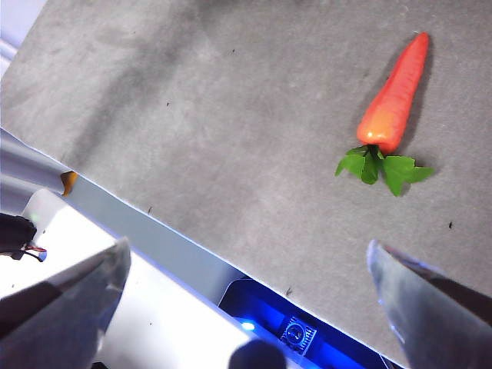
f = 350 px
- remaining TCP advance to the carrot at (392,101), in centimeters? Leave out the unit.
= 23.2
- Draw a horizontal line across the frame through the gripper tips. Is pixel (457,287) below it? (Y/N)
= Y.
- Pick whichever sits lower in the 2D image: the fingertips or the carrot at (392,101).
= The fingertips.
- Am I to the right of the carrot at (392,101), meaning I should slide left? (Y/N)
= N.
